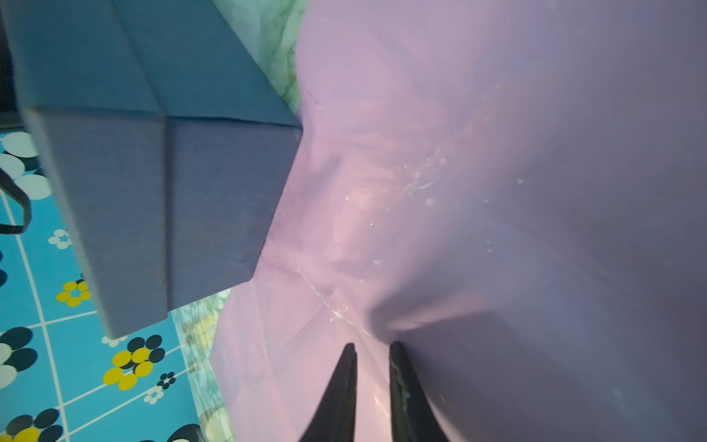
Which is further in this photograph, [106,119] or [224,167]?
[224,167]

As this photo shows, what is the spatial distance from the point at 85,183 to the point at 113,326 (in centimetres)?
8.8

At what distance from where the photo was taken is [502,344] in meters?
0.069

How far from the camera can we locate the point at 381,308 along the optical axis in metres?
0.097

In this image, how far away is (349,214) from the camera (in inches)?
3.95

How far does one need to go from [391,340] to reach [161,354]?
727 mm

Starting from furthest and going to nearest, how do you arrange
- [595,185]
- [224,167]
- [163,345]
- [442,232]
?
[163,345] → [224,167] → [442,232] → [595,185]

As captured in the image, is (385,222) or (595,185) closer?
(595,185)

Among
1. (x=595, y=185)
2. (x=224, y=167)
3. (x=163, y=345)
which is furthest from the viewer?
(x=163, y=345)

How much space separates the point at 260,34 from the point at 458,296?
144mm

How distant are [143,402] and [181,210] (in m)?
0.714

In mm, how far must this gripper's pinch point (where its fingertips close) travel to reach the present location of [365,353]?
15

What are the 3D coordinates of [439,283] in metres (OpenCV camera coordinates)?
(0.021, 0.020, 0.079)

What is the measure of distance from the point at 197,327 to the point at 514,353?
43.9cm

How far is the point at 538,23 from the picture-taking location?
0.052m

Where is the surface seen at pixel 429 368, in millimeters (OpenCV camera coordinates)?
(19, 50, 85)

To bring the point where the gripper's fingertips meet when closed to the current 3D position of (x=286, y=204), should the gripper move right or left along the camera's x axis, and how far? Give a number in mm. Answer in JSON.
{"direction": "left", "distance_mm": 46}

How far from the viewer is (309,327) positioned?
0.453 feet

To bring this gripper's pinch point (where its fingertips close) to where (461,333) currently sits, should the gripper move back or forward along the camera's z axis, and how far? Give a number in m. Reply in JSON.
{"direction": "back", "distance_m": 0.018}

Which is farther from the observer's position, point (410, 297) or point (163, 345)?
point (163, 345)

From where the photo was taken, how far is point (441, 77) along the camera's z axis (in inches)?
2.65

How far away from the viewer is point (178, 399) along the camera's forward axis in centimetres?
57.1

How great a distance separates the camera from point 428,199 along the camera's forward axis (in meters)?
0.077

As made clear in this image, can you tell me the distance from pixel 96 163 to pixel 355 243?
0.265 feet

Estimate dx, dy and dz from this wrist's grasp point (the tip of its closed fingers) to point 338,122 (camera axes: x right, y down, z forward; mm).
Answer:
(-13, -84, 1)

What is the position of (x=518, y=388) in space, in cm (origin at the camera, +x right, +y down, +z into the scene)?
(4.0, 4.5, 6.8)

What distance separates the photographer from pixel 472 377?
7.6 cm
